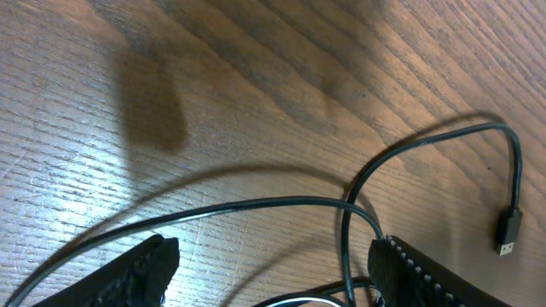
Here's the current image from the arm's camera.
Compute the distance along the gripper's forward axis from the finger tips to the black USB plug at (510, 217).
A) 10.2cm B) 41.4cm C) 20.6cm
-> A
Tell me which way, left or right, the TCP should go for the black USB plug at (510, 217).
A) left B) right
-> B
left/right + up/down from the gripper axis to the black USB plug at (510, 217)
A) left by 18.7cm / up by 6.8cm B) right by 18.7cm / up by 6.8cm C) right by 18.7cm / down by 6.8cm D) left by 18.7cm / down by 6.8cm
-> C
